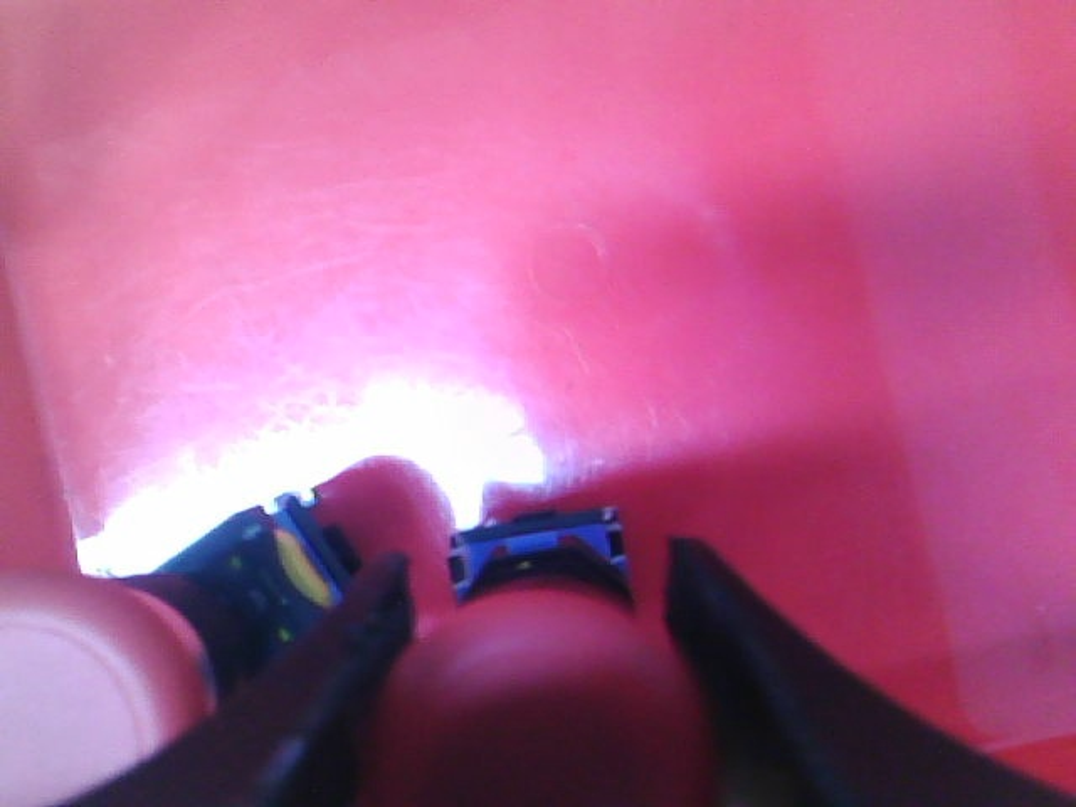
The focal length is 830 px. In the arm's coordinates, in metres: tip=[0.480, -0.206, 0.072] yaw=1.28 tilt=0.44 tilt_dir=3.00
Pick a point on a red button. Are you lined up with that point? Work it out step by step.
Red button: pixel (538, 675)
Spot straight below the gripper: (553, 611)
Gap right in the image ≈ 0.000 m
Gap up in the image ≈ 0.000 m
Image right, in the arm's axes = (cos(yaw), sin(yaw)) = (cos(1.28), sin(1.28)) = (0.287, 0.958)
Image up, in the arm's axes = (-sin(yaw), cos(yaw)) = (-0.958, 0.287)
Move = gap right × image right + gap up × image up = 0.000 × (0.287, 0.958) + 0.000 × (-0.958, 0.287) = (0.000, 0.000) m
Target = tip + move = (0.480, -0.206) + (0.000, 0.000) = (0.480, -0.206) m
Distance to move = √(0.000² + 0.000²) = 0.000 m
Lined up (within 0.02 m)? 0.000 < 0.02, so yes
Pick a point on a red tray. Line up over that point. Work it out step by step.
Red tray: pixel (673, 253)
Spot straight below the gripper: (553, 611)
Gap right in the image ≈ 0.022 m
Gap up in the image ≈ 0.060 m
Image right, in the arm's axes = (cos(yaw), sin(yaw)) = (cos(1.28), sin(1.28)) = (0.287, 0.958)
Image up, in the arm's axes = (-sin(yaw), cos(yaw)) = (-0.958, 0.287)
Move = gap right × image right + gap up × image up = 0.022 × (0.287, 0.958) + 0.060 × (-0.958, 0.287) = (-0.051, 0.038) m
Target = tip + move = (0.480, -0.206) + (-0.051, 0.038) = (0.429, -0.168) m
Distance to move = √((-0.051)² + 0.038²) = 0.064 m
Lined up before moving (within 0.02 m)? 0.064 ≥ 0.02, so no
